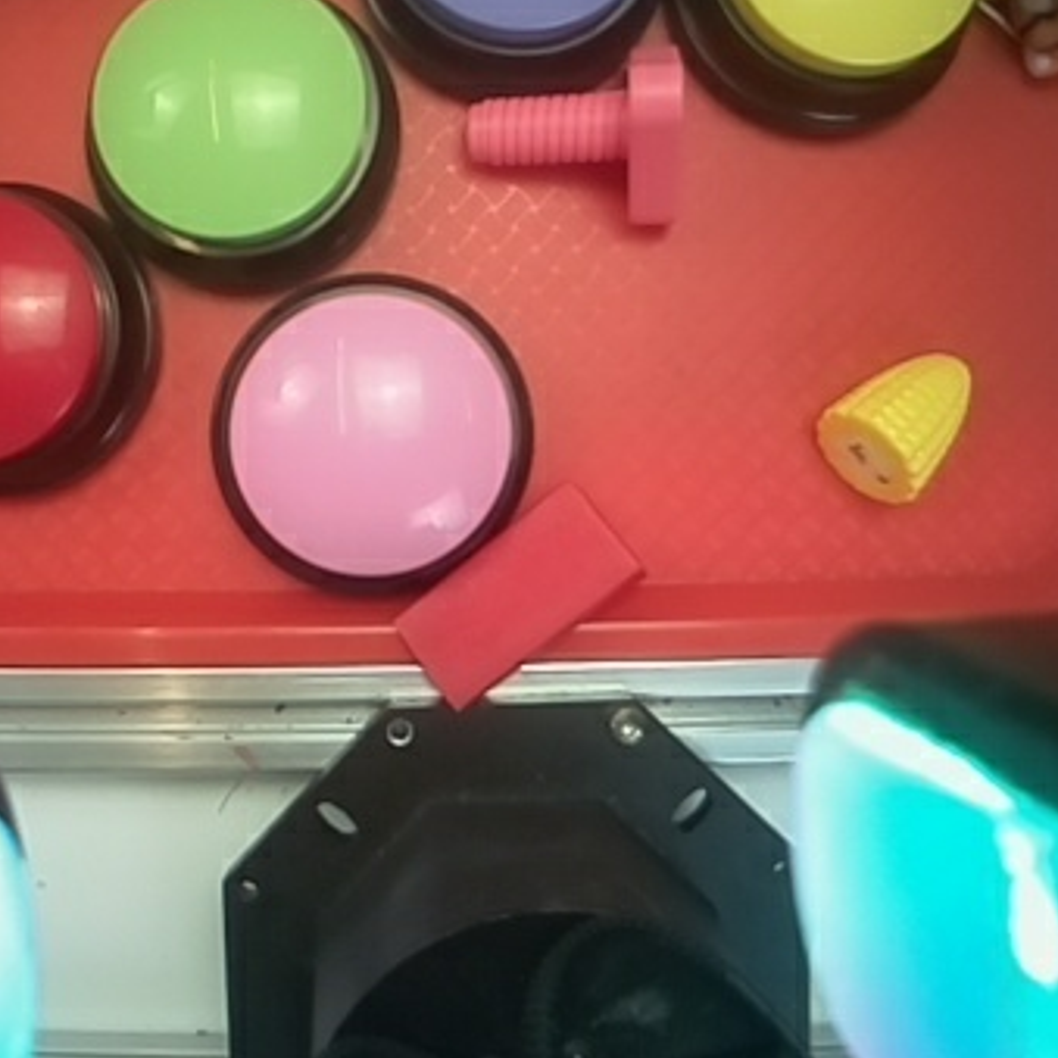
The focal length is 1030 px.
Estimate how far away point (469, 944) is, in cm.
20.1
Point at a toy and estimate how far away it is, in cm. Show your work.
Position in the image: (900, 432)
Endpoints: (843, 481), (962, 362)
Span in the image = sqrt((962 - 843)^2 + (481 - 362)^2) = 168 px
Real span ≈ 4.6 cm
Distance = focal length * real span / span in the image = 1030 * 4.6 / 168 = 28.2 cm
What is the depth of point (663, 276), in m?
0.29
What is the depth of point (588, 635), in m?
0.28
